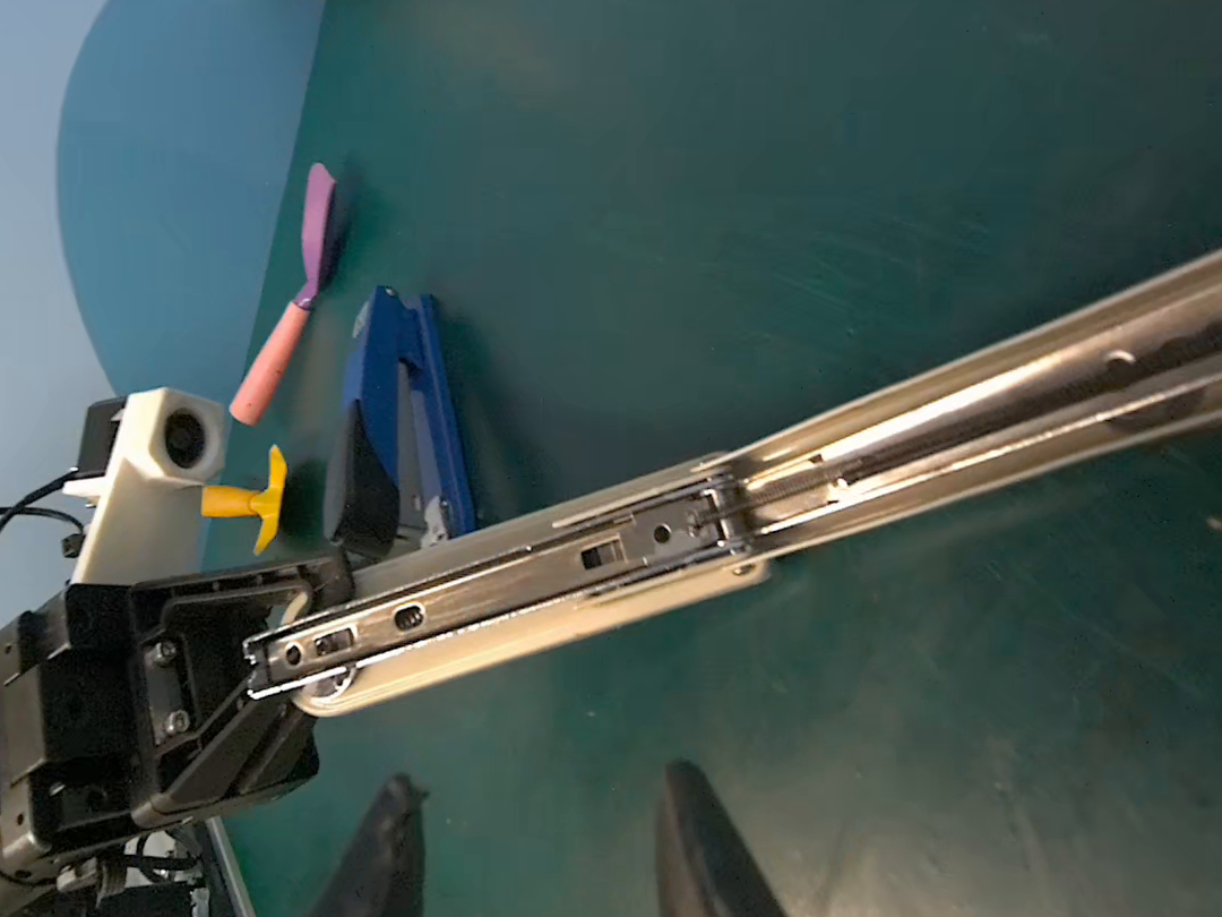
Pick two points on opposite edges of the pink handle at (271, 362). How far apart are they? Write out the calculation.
Actual size ≈ 9.7 cm
Edges: (241, 421), (300, 306)
Size in the image = √((300 - 241)² + (421 - 306)²) = 129 px
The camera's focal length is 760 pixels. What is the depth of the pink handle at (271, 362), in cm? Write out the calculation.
Distance from the camera = focal length · actual size / size in the image = 760 · 9.7 / 129 = 57.1 cm
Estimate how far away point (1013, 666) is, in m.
0.151
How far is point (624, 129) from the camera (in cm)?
29.8
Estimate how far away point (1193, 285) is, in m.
0.124
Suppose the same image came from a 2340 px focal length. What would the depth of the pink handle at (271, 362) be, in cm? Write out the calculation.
Distance from the camera = focal length · actual size / size in the image = 2340 · 9.7 / 129 = 176.0 cm
